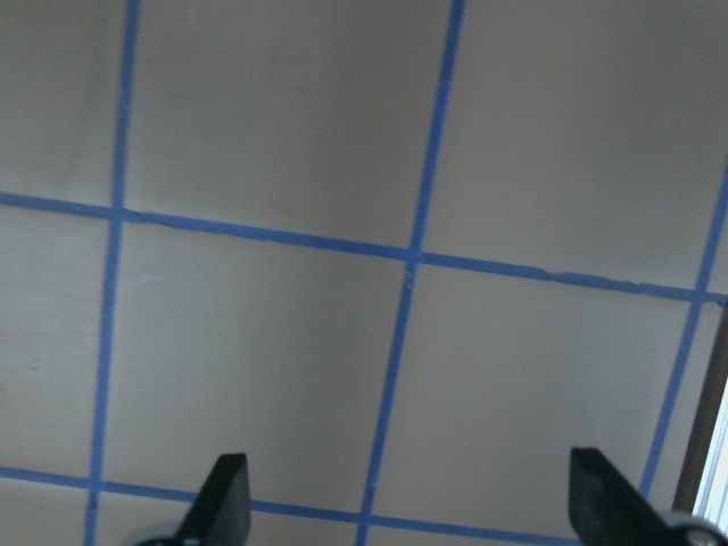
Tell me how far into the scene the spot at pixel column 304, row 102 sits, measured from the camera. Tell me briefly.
It's about 38.3cm away.
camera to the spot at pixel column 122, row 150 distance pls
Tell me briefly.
39.1cm from the camera.
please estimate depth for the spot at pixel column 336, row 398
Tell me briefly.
About 42.7cm from the camera.
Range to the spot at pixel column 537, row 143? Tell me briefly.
It's 38.7cm away.
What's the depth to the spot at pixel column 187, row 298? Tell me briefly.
It's 41.2cm away.
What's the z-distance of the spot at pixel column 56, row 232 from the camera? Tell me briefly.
Maybe 40.3cm.
